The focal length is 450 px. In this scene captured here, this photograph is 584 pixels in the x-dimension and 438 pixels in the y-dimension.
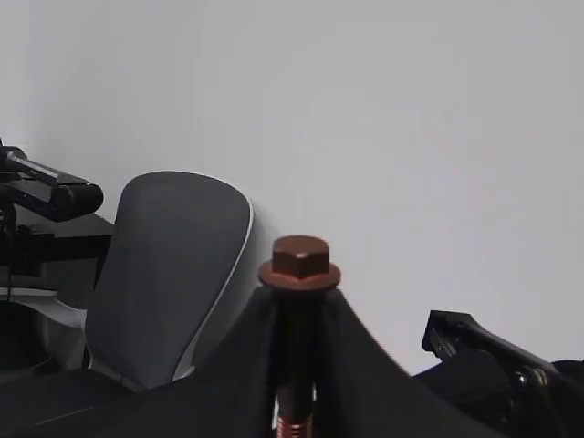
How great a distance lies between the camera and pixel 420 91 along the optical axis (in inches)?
28.86

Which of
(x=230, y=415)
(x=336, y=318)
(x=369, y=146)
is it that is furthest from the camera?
(x=369, y=146)

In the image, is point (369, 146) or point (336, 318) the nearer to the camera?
point (336, 318)

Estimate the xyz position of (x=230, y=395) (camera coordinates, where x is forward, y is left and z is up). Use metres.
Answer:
(0.069, 0.009, -0.030)

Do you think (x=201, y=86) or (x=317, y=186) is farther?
(x=201, y=86)

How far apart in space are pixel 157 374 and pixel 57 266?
0.51m

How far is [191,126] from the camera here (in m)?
1.11

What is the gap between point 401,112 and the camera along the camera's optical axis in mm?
754

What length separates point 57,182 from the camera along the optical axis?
1.03 metres

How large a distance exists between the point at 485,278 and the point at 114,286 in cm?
85.0

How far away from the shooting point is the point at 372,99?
786mm

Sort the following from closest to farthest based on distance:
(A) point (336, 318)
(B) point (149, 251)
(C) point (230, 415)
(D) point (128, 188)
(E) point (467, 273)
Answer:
(C) point (230, 415), (A) point (336, 318), (E) point (467, 273), (B) point (149, 251), (D) point (128, 188)

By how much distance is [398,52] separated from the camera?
0.75 meters

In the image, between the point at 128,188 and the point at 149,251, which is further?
the point at 128,188

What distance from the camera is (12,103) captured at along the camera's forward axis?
183.2 centimetres

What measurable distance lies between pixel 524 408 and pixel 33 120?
1.91 meters

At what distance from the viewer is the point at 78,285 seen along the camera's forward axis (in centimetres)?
130.8

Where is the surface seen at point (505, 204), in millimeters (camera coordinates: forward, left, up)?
(660, -310, -8)

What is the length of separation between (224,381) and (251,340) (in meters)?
0.01

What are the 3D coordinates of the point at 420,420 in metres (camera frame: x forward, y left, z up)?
(0.063, -0.018, -0.030)

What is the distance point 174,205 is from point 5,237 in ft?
1.45

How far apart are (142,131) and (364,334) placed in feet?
4.10

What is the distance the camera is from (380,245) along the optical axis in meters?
0.79
